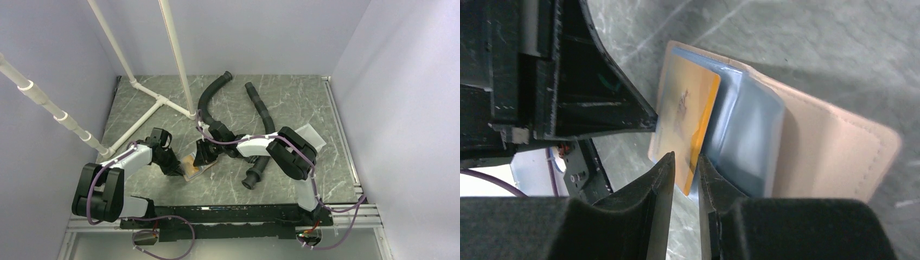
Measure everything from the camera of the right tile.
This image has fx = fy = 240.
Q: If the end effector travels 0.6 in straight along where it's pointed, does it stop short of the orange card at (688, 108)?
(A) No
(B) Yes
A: B
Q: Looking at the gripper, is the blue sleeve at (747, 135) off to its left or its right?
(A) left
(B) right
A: B
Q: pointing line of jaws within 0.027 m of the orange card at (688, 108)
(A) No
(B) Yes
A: B
